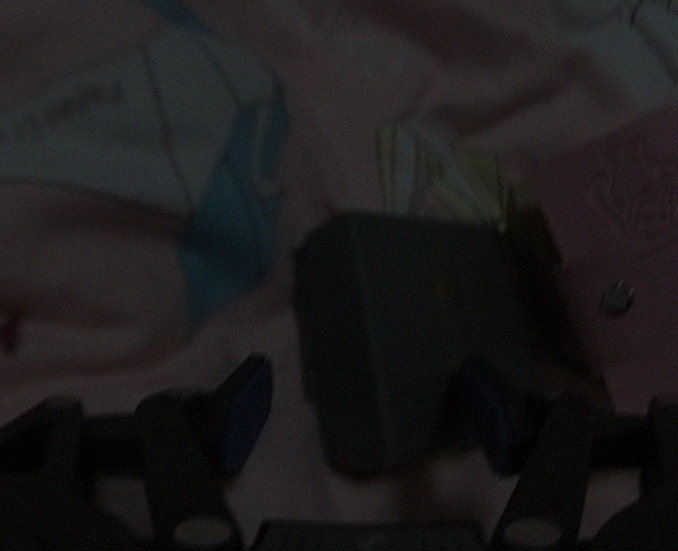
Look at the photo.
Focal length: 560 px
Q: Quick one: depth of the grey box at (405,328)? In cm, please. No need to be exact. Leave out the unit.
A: 14
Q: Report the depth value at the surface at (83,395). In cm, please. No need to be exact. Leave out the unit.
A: 11
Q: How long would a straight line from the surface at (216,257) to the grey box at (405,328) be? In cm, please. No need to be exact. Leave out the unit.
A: 5
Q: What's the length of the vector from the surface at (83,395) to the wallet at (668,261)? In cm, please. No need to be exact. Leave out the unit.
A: 16
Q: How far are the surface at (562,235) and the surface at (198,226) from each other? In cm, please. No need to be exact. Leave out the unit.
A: 11
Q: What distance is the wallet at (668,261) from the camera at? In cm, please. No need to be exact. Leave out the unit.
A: 15
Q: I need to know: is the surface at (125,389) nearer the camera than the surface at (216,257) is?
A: yes
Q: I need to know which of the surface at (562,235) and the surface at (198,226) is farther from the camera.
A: surface at (562,235)
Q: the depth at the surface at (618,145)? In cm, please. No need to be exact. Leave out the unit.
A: 16
